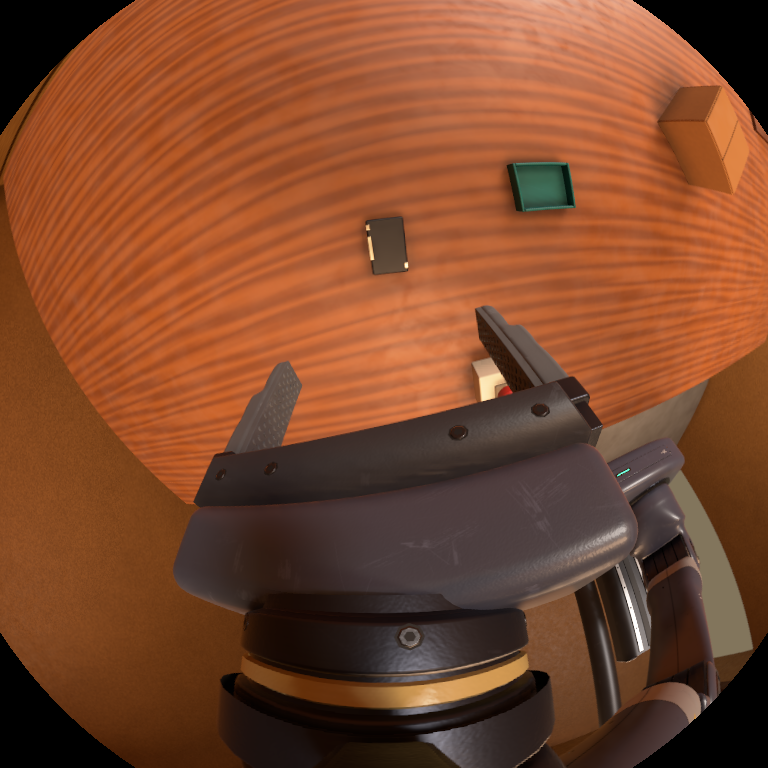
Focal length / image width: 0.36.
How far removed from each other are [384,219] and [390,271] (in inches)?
2.02

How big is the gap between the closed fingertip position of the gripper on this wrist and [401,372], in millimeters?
178

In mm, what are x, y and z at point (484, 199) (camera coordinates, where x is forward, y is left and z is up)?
(213, -97, 178)

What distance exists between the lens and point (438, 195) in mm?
213

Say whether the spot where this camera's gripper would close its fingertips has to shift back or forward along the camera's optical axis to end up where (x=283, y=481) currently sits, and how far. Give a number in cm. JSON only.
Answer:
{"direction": "back", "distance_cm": 9.0}

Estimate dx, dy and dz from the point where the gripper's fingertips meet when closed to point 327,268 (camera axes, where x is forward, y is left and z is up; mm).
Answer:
(101, 55, 96)

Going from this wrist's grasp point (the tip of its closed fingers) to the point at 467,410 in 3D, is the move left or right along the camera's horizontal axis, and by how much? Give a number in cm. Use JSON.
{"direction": "right", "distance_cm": 2.2}

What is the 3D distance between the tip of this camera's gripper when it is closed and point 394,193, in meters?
0.167

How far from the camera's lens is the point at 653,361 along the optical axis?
31.9 cm

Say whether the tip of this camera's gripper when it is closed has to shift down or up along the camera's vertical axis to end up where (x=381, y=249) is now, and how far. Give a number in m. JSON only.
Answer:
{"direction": "up", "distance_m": 0.106}

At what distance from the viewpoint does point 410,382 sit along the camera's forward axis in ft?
1.114

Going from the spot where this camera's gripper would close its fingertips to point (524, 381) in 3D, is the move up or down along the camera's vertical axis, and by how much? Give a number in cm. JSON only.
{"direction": "down", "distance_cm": 1.9}

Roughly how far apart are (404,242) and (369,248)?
0.033m

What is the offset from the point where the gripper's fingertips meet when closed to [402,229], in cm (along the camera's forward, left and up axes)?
(7.1, -1.8, 12.2)

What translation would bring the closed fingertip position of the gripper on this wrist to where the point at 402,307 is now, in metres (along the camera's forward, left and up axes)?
(0.128, -0.021, 0.060)

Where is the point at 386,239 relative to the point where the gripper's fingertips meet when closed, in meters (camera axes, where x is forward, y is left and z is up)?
(0.077, -0.004, 0.114)

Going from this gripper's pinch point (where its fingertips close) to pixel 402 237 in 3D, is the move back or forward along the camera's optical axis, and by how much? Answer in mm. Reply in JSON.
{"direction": "forward", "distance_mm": 75}

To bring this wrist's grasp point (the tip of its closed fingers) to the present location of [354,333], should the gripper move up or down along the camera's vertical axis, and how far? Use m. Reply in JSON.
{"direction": "up", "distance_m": 0.036}

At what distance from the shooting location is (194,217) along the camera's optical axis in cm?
20.8

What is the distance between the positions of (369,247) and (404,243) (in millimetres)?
33
